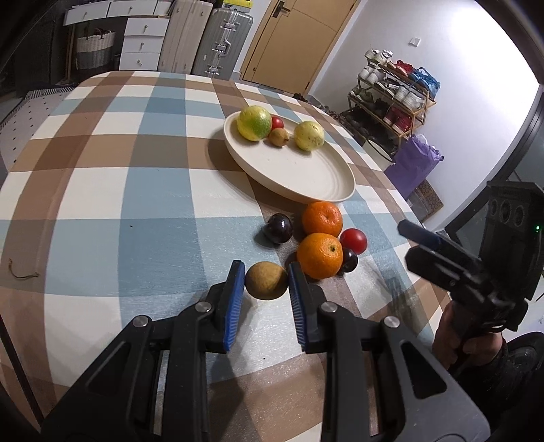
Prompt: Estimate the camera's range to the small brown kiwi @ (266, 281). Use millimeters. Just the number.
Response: 116

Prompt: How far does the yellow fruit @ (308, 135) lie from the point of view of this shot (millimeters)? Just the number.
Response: 294

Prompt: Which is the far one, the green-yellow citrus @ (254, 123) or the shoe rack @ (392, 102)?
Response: shoe rack

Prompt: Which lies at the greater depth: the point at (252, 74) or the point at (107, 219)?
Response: point at (252, 74)

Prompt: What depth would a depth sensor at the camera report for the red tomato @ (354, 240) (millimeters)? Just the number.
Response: 201

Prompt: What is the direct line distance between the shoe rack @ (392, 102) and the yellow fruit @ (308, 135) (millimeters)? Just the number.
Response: 1542

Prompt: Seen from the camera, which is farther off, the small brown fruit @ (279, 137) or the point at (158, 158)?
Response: small brown fruit @ (279, 137)

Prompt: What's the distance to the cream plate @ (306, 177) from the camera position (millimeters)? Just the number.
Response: 276

